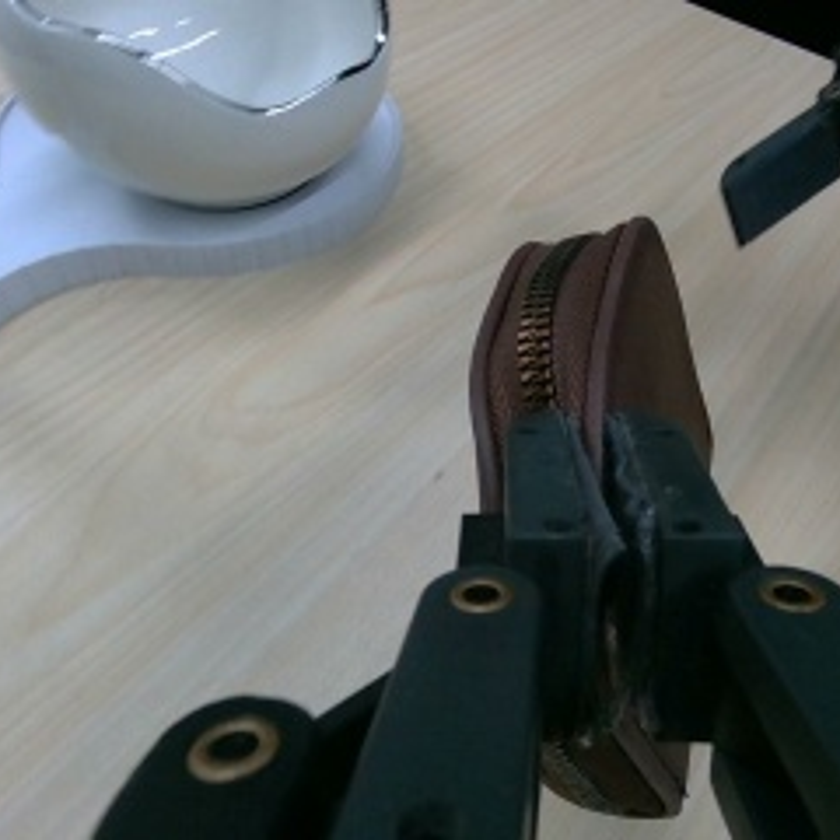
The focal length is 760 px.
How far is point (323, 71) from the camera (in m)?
0.312
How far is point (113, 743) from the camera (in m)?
0.187
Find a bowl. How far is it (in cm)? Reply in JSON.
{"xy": [211, 96], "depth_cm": 23.7}
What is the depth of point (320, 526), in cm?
23.2
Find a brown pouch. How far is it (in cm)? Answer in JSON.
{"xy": [582, 355], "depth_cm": 13.3}
